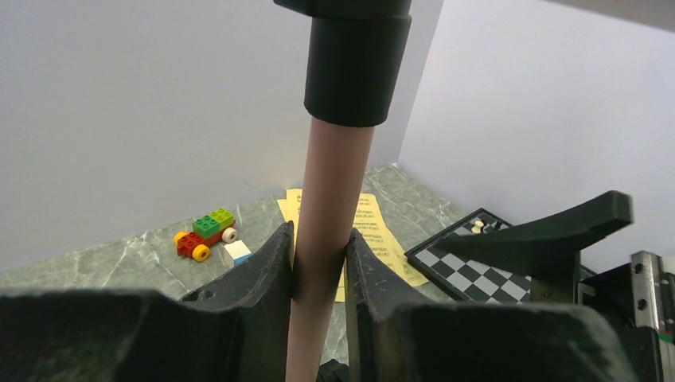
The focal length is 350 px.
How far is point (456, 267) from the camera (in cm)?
64.0
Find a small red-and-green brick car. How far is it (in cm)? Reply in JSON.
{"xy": [214, 230], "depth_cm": 59.4}
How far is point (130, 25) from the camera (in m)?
0.454
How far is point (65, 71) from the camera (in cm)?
43.6
